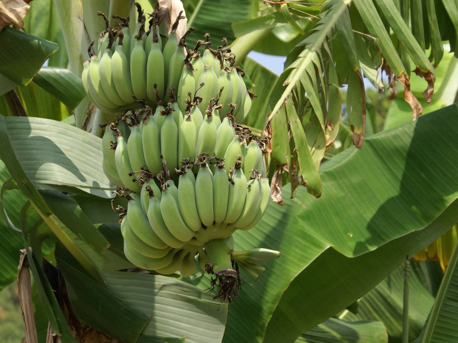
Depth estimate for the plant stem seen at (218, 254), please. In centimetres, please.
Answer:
112.3 cm
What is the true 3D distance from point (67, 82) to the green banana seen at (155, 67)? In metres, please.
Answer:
0.275 m
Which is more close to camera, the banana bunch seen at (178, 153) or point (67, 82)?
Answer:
The banana bunch seen at (178, 153)
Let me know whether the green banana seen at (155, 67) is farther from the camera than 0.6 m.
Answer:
Yep
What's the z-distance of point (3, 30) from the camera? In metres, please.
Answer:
1.281 m
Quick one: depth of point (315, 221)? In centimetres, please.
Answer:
165.1 cm
